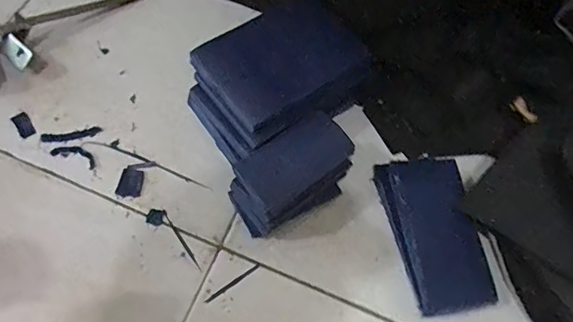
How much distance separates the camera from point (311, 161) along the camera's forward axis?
20.76 inches

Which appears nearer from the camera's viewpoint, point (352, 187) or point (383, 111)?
point (352, 187)

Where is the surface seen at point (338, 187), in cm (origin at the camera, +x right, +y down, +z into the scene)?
(6.2, 3.2, 58.1)

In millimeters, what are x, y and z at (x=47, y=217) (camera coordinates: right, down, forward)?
(-273, 65, 547)

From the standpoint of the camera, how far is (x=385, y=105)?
2.192 feet

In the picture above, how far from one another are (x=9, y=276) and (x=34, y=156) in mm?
142

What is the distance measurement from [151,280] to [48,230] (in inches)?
5.17

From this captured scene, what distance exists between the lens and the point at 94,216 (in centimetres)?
55.5

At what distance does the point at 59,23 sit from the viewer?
629 mm

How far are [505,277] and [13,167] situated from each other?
1.911 ft

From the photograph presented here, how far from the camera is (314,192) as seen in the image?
0.538 metres

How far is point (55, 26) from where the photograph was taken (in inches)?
24.73

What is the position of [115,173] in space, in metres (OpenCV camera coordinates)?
(-0.204, 0.014, 0.572)

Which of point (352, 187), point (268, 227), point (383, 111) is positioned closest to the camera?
point (268, 227)

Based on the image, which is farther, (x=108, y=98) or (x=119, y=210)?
(x=108, y=98)

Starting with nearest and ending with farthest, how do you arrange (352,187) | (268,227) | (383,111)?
1. (268,227)
2. (352,187)
3. (383,111)

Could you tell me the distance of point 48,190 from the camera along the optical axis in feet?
1.844

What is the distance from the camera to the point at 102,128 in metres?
0.596

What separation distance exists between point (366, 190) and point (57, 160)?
380mm

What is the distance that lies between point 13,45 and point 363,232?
488 mm

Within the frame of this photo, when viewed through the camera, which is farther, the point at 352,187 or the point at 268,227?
the point at 352,187

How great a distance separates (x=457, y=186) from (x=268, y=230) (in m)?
0.234

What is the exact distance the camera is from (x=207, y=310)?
52.7cm
